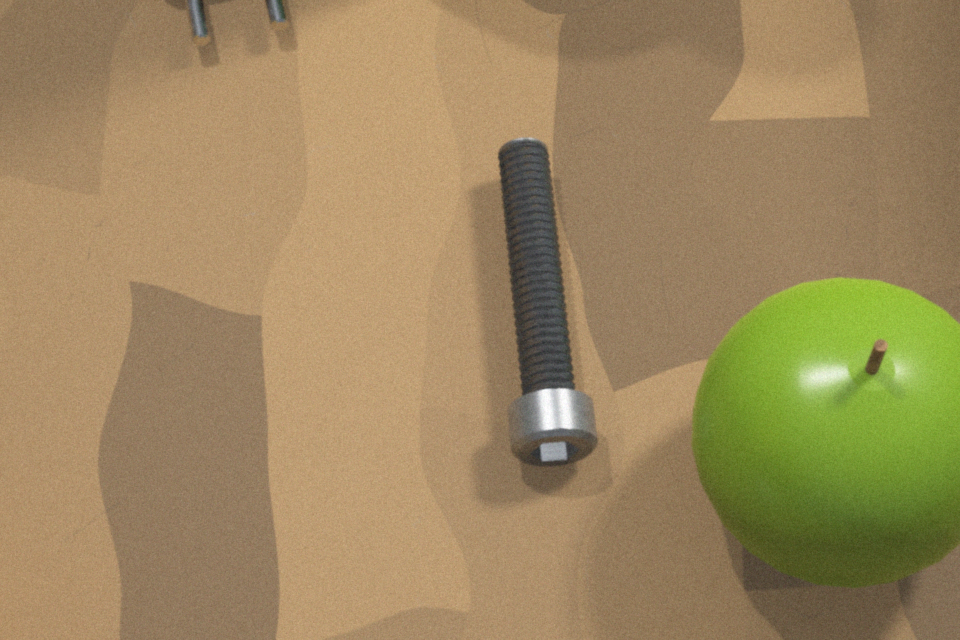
> which is nearer, the bolt seen at 540,316 or the spot at pixel 933,460
spot at pixel 933,460
> I want to know how far the spot at pixel 922,340 is from the camera. I need it in cm.
36.5
> How far away does the spot at pixel 800,469 sit from the point where this was shot (cm)?
35.9
